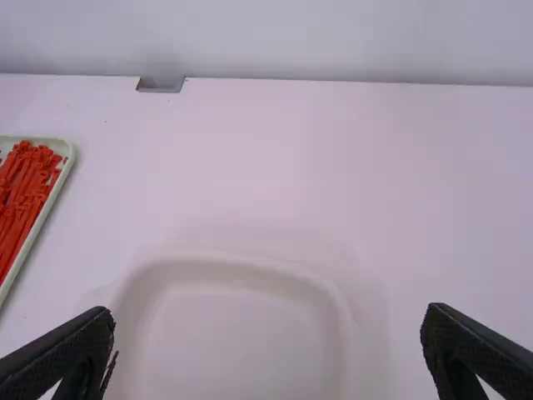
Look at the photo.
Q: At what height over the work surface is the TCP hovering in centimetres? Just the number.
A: 19.1
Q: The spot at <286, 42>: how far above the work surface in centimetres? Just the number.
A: 3.9
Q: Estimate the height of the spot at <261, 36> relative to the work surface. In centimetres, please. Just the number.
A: 4.7
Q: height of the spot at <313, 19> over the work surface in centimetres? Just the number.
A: 6.9
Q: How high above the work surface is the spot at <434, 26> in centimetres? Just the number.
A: 6.4
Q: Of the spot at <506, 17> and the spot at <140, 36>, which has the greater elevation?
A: spot at <506, 17>
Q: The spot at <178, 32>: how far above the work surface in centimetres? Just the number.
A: 5.2
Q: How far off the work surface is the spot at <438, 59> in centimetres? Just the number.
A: 2.2
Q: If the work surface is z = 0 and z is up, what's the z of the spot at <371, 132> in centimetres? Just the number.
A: 0.0
